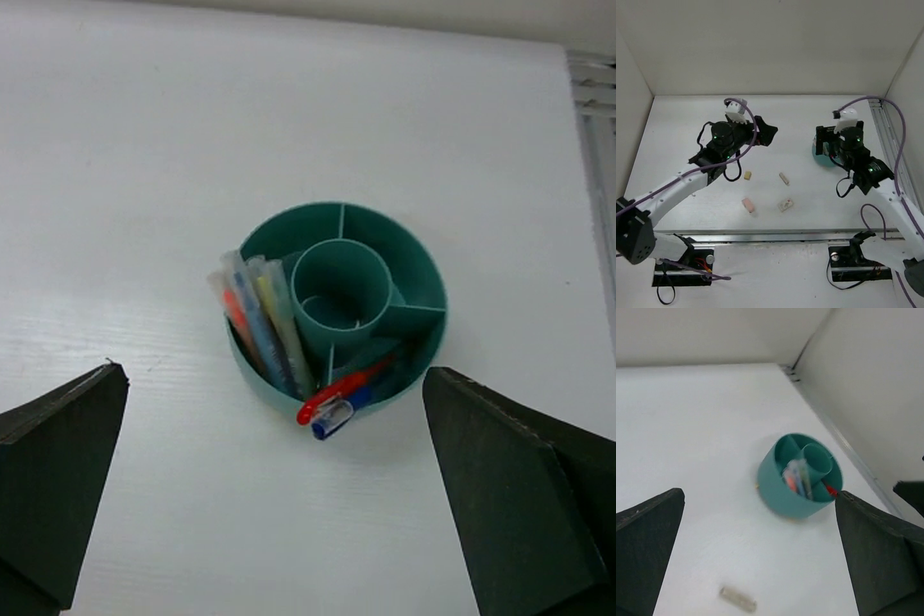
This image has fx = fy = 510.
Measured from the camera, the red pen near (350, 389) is 31 centimetres away.
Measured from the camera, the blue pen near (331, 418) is 28 centimetres away.
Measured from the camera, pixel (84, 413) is 12 centimetres away.
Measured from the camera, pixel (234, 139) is 48 centimetres away.
